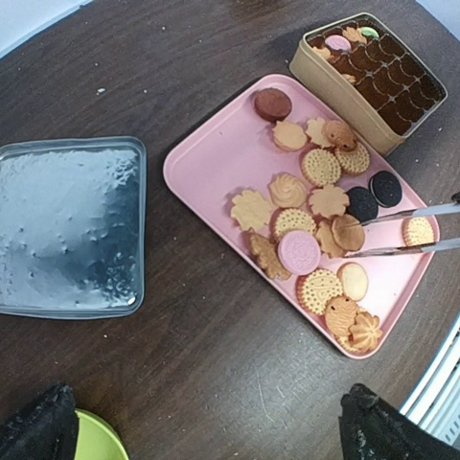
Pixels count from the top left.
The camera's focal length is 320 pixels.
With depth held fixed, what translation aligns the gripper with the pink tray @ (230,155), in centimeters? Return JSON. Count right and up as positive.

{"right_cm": 2.3, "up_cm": 2.9}

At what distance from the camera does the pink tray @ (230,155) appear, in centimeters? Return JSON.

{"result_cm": 34.4}

